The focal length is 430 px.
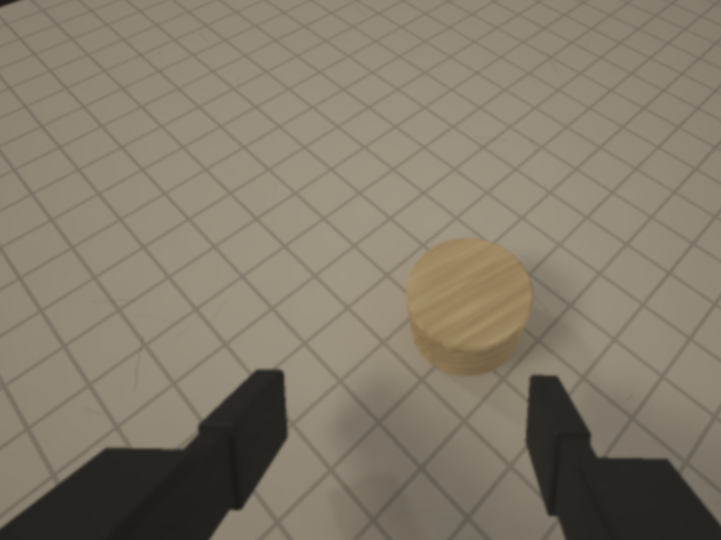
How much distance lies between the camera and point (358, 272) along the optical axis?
6.85 inches

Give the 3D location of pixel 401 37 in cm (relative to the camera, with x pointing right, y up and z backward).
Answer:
(2.6, 13.3, -25.1)

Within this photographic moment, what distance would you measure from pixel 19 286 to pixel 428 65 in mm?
206

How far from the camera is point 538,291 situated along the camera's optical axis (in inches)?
6.16

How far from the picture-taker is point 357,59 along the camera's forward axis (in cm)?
24.5

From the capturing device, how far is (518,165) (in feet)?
0.625

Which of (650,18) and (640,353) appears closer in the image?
(640,353)

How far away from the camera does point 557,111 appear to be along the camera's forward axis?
20.5 centimetres

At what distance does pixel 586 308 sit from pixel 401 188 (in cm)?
9.4

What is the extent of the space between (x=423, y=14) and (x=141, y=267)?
0.681 ft

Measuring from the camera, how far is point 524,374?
0.464ft

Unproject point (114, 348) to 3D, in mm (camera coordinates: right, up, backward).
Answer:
(-83, -28, -173)

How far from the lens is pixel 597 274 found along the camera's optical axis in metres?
0.156

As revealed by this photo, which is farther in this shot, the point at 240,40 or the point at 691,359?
the point at 240,40

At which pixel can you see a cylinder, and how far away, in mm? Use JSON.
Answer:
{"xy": [468, 305], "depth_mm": 130}

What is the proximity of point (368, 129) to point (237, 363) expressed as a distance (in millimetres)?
123

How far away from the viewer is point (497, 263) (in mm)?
136
